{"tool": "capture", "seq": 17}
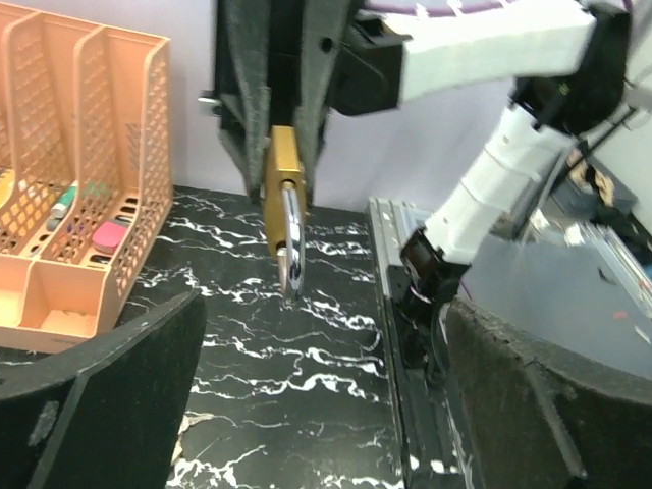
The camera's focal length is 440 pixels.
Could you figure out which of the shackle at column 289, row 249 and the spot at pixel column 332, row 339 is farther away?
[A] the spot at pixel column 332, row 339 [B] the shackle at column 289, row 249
[A]
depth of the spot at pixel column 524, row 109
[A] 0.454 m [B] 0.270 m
[A]
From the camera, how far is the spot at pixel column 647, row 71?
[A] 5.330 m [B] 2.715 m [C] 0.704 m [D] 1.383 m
[B]
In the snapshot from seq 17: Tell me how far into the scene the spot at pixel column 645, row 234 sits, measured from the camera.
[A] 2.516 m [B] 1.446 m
[A]
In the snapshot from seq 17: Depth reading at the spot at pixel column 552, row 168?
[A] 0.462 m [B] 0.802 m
[B]
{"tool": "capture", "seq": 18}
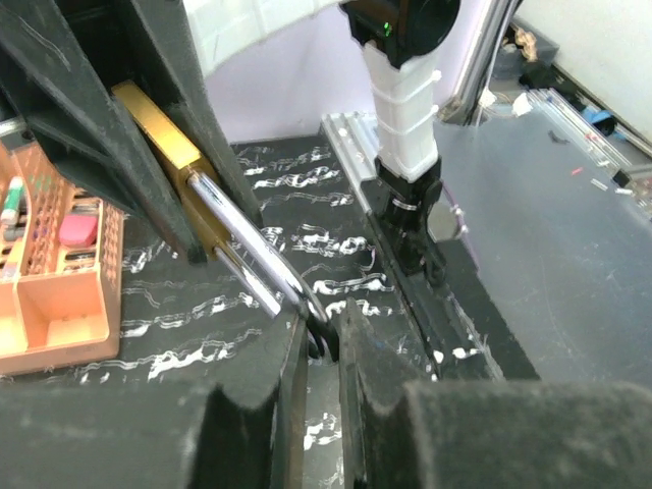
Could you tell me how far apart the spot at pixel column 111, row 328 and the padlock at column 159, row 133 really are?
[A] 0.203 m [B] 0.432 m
[B]
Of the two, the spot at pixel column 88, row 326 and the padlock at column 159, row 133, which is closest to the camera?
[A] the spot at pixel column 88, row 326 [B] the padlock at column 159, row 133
[B]
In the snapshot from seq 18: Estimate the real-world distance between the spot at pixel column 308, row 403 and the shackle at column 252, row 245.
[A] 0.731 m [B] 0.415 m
[B]
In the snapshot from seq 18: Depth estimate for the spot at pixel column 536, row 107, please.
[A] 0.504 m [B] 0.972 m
[B]
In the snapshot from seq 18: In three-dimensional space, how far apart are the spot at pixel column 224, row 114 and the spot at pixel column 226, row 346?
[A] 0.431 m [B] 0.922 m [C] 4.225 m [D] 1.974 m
[A]
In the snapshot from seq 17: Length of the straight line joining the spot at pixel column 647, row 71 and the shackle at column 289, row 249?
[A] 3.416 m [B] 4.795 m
[A]
